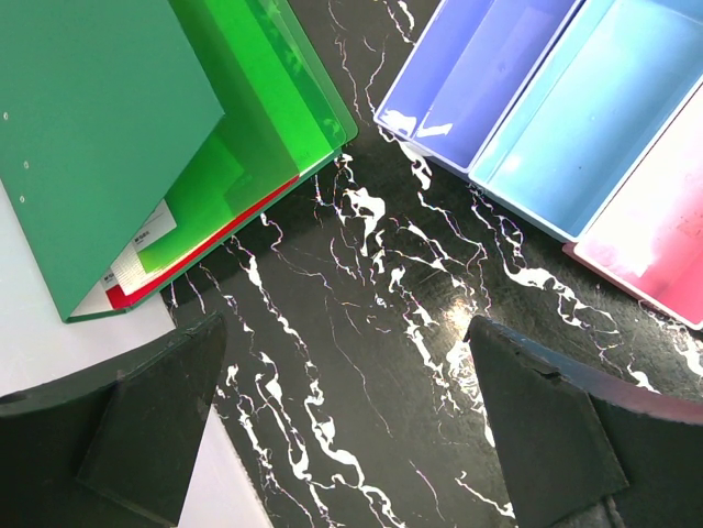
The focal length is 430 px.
Could you estimate how far the point at (148, 173) is from the camera? 276 mm.
The point at (556, 504) or the point at (307, 450): which one is farther away from the camera? The point at (307, 450).
Compute the depth of the point at (99, 496) in camera coordinates. 76 mm.
How far away from the viewer does the point at (75, 171) sit? 328 mm.
What depth would a depth sensor at the camera report for the point at (226, 311)? 414 mm.
How far off is the point at (466, 330) from whoever took this picture? 334 mm.
How far does the point at (99, 496) sit from the point at (307, 450)? 336 mm.
Length of the straight line joining the point at (75, 171) and the point at (556, 504)? 372 mm.
